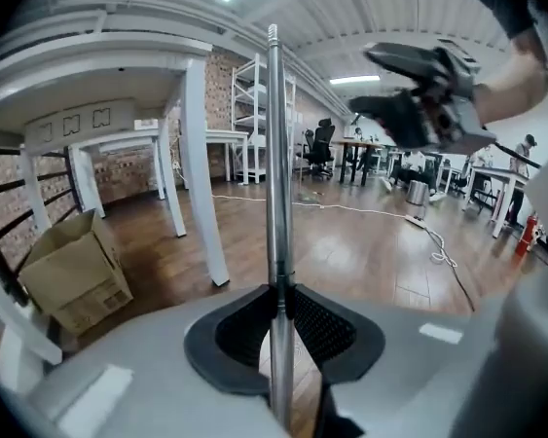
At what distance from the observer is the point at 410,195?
1.451 meters

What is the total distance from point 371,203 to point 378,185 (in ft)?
4.868

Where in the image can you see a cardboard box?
(67, 273)

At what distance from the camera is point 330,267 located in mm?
589

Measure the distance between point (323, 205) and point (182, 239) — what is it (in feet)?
3.730

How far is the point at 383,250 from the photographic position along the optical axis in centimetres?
66.5

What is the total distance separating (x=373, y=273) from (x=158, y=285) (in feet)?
2.879

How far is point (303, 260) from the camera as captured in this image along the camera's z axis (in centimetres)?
63.9

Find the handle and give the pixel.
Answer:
(274, 165)

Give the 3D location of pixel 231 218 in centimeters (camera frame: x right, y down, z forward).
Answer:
(-31.1, -0.4, 104.0)

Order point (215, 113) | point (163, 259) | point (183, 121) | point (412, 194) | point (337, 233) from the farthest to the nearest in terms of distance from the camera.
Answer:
point (215, 113) > point (412, 194) > point (337, 233) > point (163, 259) > point (183, 121)

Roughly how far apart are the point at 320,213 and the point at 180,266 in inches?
39.12

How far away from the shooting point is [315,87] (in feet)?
10.574

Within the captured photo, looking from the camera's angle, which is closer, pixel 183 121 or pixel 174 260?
pixel 183 121

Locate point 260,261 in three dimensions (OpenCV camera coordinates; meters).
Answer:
(-0.061, 0.188, 0.634)

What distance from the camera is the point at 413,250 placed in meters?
0.630

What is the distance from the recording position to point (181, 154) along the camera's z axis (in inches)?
66.92

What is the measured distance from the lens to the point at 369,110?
6.13 inches

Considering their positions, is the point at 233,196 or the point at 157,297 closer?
the point at 157,297
